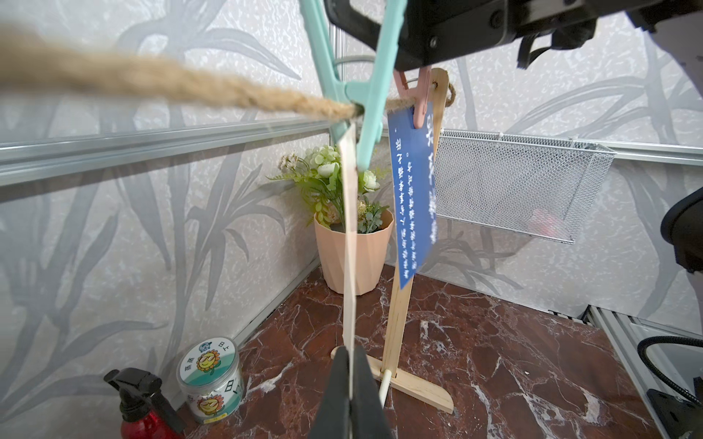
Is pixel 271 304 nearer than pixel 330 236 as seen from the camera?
No

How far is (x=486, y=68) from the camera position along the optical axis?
55.9 cm

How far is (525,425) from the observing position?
1.296ft

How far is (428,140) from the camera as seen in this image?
238mm

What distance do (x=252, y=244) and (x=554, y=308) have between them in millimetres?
807

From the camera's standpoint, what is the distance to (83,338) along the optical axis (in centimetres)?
30.7

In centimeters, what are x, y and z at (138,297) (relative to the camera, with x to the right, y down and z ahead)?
(-30.7, 10.9, 35.7)

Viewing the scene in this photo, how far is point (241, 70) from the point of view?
0.439m

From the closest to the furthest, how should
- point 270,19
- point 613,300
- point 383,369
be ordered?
1. point 383,369
2. point 270,19
3. point 613,300

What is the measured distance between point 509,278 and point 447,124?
0.438 m

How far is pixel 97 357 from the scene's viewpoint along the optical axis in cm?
32.3

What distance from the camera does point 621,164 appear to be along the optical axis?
0.516m

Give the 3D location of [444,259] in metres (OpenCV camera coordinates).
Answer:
(0.293, 0.121, 0.762)

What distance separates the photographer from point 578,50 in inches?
19.23

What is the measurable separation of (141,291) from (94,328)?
59 mm

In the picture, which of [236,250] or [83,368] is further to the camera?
[236,250]

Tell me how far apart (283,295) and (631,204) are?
0.821 meters
